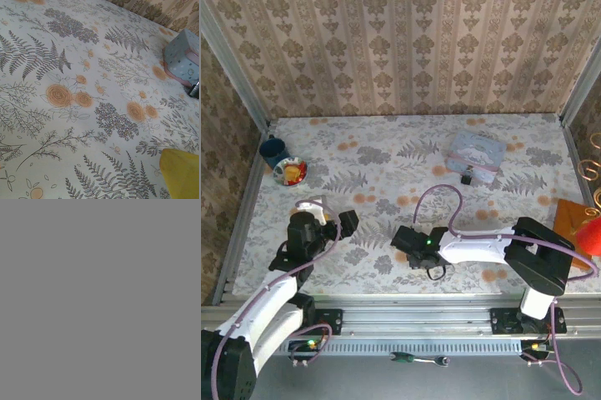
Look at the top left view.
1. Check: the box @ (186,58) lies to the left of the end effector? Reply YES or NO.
NO
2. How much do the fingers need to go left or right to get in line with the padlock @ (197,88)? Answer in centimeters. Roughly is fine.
The lateral move that lines the hand up with the padlock @ (197,88) is 30 centimeters to the right.
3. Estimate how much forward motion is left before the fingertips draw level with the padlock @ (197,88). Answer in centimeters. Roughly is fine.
The forward distance from the fingertips along the gripper's pointing direction to the padlock @ (197,88) is 30 centimeters.
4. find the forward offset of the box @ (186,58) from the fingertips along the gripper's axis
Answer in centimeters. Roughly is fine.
The gripper's remaining advance to be level with the box @ (186,58) is 31 centimeters.
